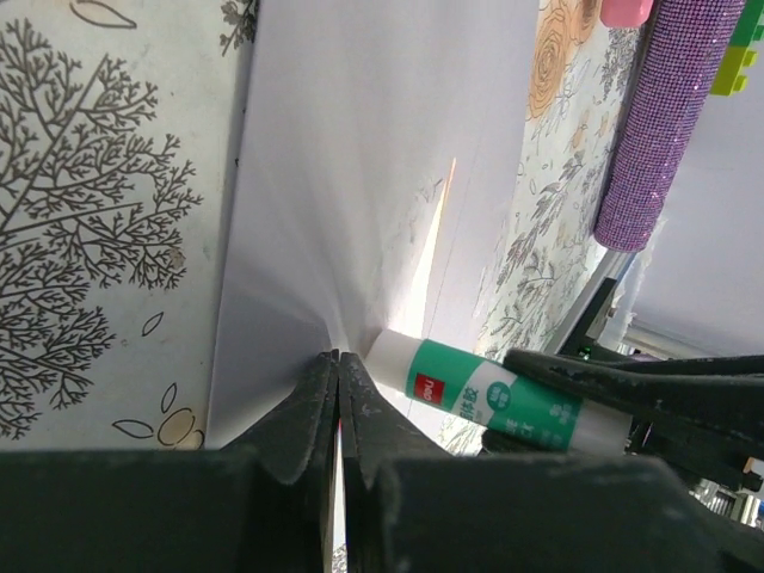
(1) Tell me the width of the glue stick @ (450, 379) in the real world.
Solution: 0.016 m.
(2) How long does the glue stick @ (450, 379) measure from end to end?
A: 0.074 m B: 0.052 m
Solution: A
